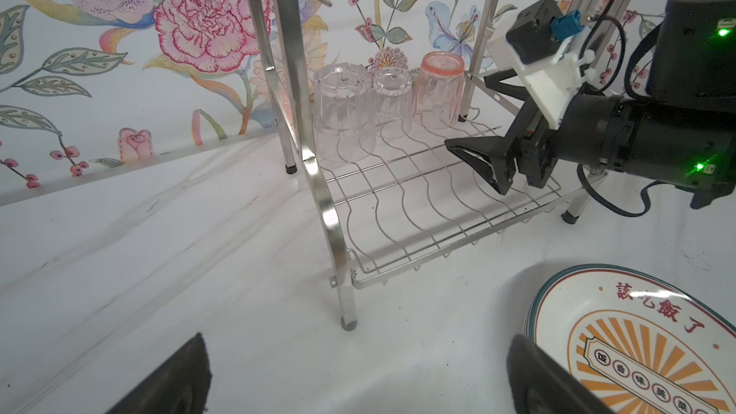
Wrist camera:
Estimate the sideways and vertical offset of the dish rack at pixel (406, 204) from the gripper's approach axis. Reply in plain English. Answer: The alignment correction needed for the dish rack at pixel (406, 204) in the gripper frame is 69 millimeters right and 123 millimeters down.
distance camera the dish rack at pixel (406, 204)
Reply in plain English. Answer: Looking through the camera, the dish rack at pixel (406, 204) is about 411 millimeters away.
